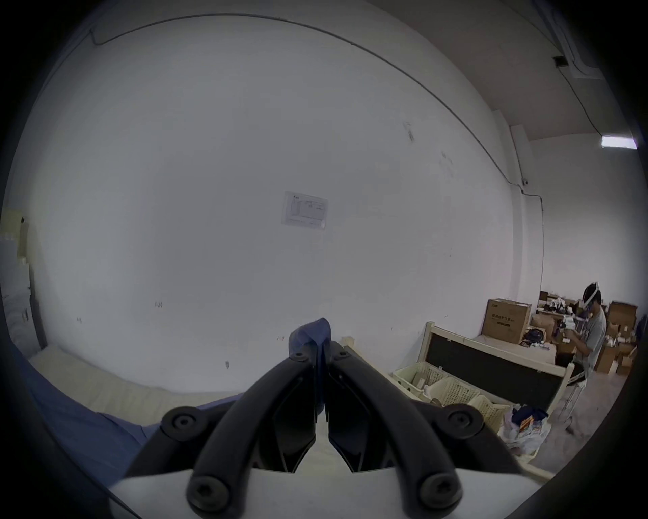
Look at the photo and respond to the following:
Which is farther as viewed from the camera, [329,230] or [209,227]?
[329,230]

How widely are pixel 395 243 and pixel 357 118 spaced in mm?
863

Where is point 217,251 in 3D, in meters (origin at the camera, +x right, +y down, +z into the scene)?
(-0.486, -0.039, 0.784)

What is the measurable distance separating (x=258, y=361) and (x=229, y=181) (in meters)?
0.903

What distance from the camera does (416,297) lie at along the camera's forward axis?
1.287m

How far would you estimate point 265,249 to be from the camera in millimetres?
872

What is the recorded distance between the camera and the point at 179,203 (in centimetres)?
69.7

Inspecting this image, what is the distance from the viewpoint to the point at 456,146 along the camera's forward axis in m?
1.446

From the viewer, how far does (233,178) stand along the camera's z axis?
78.8cm

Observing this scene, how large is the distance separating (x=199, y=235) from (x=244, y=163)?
0.398 meters

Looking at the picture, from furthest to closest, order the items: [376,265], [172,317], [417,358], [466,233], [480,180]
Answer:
1. [480,180]
2. [466,233]
3. [417,358]
4. [376,265]
5. [172,317]

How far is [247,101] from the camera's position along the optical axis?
2.488 ft

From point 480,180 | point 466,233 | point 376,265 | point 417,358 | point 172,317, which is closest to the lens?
point 172,317

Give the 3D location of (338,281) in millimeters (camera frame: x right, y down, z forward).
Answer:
(75, 114, 1026)

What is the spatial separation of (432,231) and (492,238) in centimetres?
143.5

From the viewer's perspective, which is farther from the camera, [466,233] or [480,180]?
[480,180]

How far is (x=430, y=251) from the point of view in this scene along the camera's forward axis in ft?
4.329

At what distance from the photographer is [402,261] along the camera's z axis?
1.207 meters

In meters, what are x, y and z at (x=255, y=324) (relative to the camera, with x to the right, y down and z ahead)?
(-0.336, 0.311, 0.862)

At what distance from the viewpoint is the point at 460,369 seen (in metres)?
1.023

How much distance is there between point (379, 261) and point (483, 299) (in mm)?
1904

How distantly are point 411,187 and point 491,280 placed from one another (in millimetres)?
1914

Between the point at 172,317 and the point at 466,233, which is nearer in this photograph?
the point at 172,317
